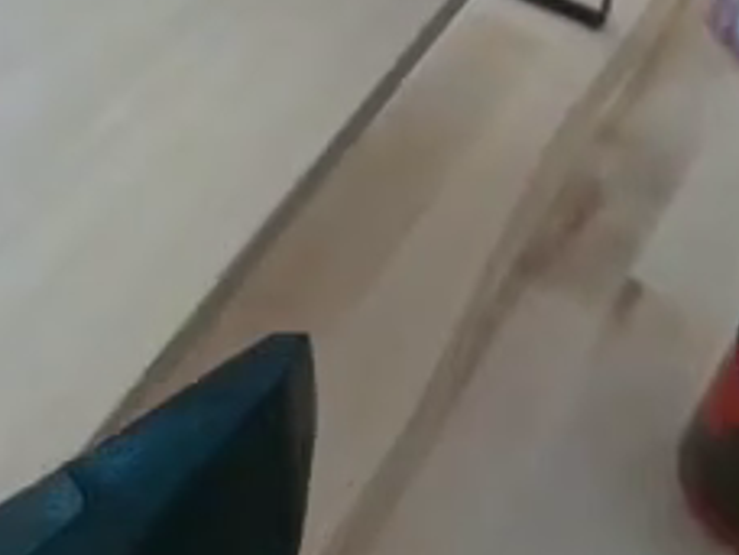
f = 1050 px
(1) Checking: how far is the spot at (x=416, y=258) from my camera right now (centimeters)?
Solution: The spot at (x=416, y=258) sits about 44 centimeters away.
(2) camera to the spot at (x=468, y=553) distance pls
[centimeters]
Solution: About 38 centimeters from the camera.
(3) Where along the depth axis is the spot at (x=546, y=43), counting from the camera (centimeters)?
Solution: Around 49 centimeters.
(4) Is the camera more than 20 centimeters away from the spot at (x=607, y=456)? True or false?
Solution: True.
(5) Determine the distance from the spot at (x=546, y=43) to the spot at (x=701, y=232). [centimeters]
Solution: About 12 centimeters apart.
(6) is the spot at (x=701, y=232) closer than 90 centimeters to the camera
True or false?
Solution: True.
